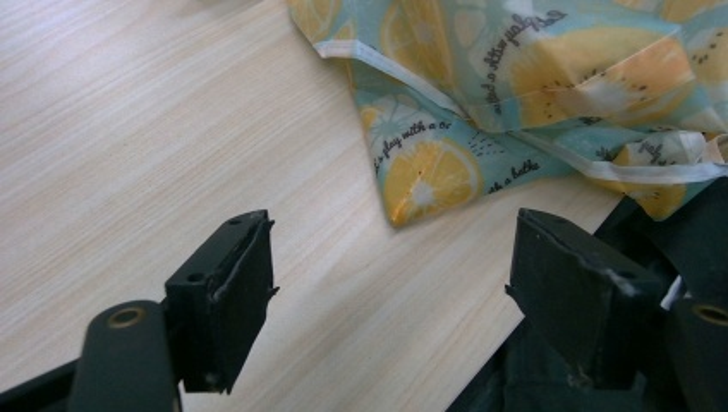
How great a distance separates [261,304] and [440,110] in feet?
0.401

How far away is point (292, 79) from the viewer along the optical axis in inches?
7.85

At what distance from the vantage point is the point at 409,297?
0.158 m

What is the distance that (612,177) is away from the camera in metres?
0.158

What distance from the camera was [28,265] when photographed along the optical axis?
0.154 meters

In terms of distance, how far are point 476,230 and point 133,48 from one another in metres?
0.205

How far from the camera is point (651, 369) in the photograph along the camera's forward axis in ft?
0.210

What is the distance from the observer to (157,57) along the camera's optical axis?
0.200 metres

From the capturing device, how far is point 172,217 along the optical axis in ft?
0.543

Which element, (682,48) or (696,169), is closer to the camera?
(682,48)

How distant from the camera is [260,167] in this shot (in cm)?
17.8

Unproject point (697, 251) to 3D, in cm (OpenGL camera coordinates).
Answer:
(16.0, -2.2, -17.7)

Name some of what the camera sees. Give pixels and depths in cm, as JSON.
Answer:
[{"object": "cloth bag", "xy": [515, 95], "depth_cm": 13.1}]

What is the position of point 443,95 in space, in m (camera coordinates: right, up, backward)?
(0.037, 0.052, -0.175)

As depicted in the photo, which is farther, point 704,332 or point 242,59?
point 242,59

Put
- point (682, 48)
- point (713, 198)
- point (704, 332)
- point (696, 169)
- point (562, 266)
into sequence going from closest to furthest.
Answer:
point (704, 332) < point (562, 266) < point (682, 48) < point (696, 169) < point (713, 198)

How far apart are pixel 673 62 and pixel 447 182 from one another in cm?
8.4

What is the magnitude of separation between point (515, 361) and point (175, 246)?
5.97 inches
